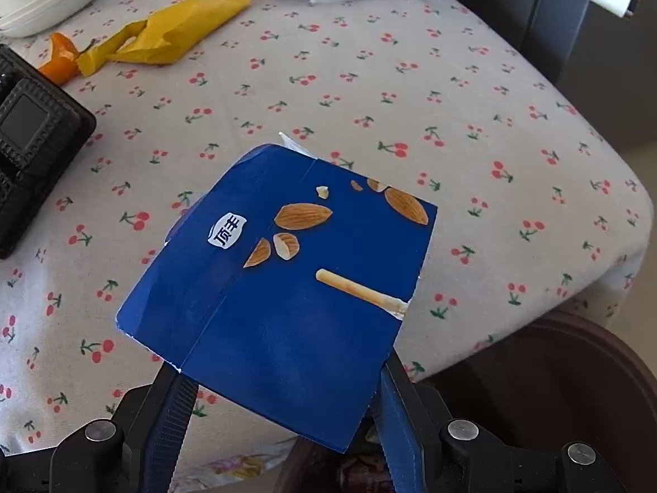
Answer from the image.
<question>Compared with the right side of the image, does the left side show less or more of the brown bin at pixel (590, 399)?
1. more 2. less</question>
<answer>2. less</answer>
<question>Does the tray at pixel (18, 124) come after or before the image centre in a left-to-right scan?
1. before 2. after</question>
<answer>1. before</answer>
